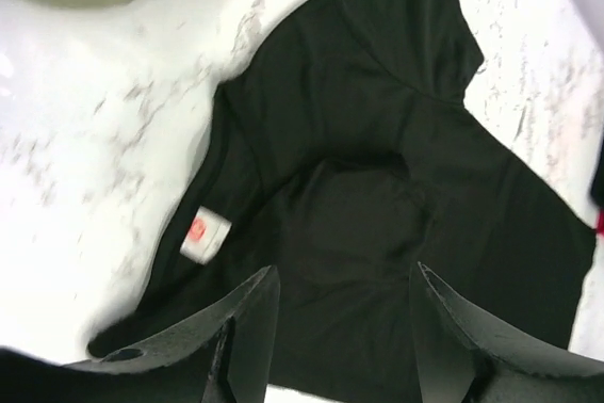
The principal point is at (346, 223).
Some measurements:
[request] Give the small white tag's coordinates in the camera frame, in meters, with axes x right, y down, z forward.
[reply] (-0.094, 0.004, 0.287)
